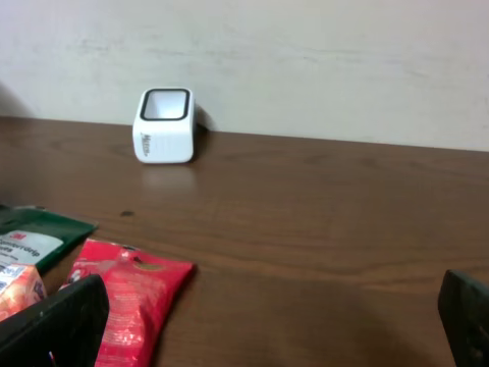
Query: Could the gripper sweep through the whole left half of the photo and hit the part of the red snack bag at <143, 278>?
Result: yes
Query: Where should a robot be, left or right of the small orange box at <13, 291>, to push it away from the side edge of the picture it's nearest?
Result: left
